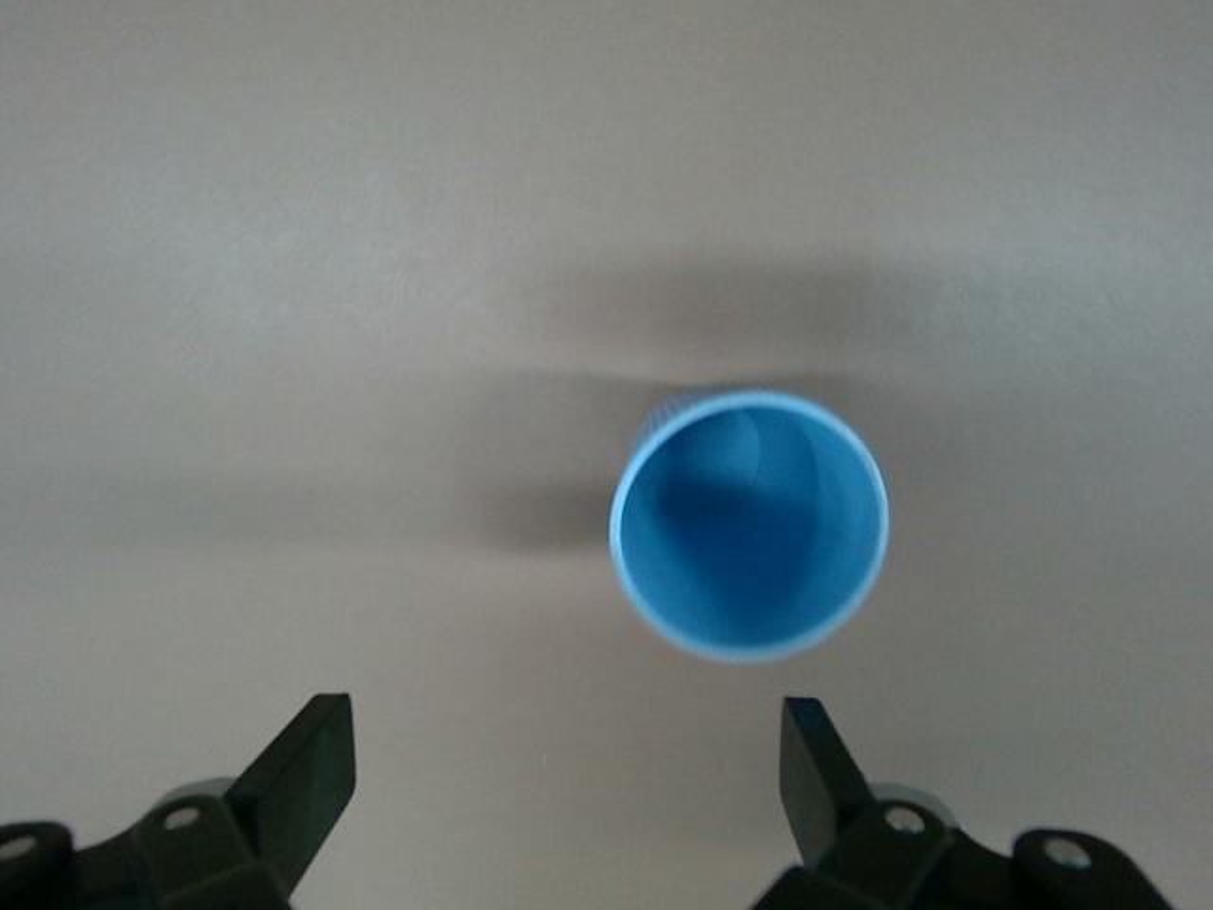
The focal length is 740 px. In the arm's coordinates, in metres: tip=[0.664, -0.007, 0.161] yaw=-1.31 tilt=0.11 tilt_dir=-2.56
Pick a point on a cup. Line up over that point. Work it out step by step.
Cup: pixel (751, 501)
Where the gripper would land: (575, 535)
Error right in the picture ≈ 0.075 m
Error up in the picture ≈ 0.014 m
Picture right, in the arm's axes = (cos(yaw), sin(yaw)) = (cos(-1.31), sin(-1.31)) = (0.258, -0.966)
Picture up, in the arm's axes = (-sin(yaw), cos(yaw)) = (0.966, 0.258)
Move = error right * picture right + error up * picture up = 0.075 * (0.258, -0.966) + 0.014 * (0.966, 0.258) = (0.033, -0.069) m
Target = tip + move = (0.664, -0.007) + (0.033, -0.069) = (0.697, -0.076) m
Distance to move = sqrt(0.033^2 + (-0.069)^2) = 0.076 m
Lined up already (within 0.02 m)? 0.076 >= 0.02, so no
